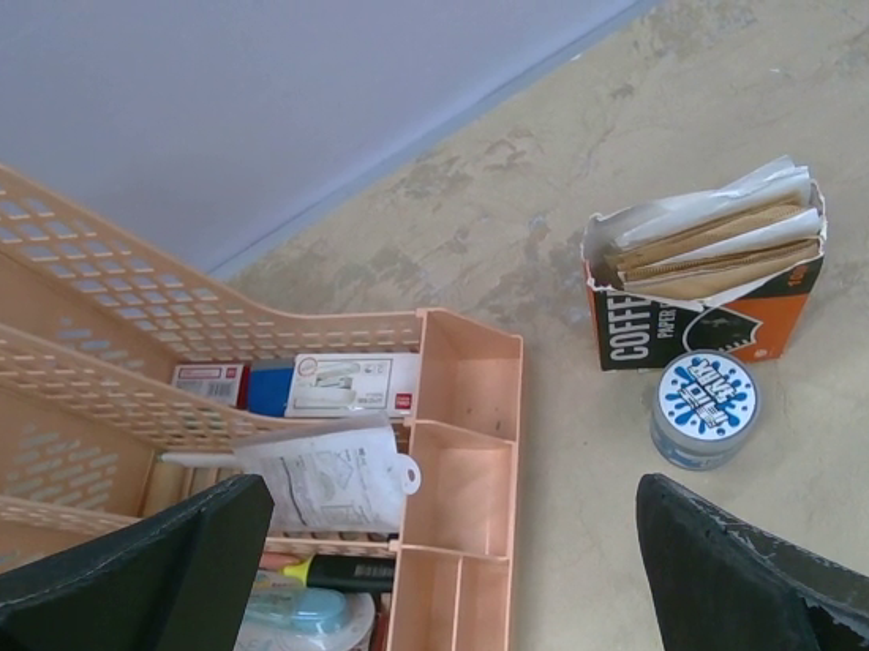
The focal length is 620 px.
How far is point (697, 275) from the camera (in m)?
0.369
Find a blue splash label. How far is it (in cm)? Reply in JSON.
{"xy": [705, 387], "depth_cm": 39.2}
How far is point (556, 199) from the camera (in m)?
0.551
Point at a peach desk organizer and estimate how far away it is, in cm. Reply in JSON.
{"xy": [84, 316], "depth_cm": 45.2}
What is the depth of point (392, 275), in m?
0.559
